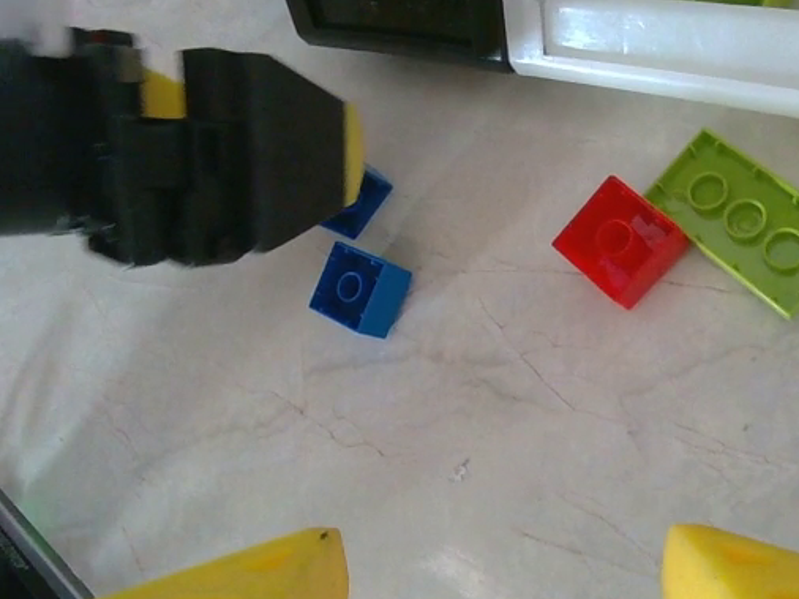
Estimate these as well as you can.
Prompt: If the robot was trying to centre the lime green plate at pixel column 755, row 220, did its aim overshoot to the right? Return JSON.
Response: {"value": "no"}

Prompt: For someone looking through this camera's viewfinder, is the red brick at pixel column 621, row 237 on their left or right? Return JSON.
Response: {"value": "right"}

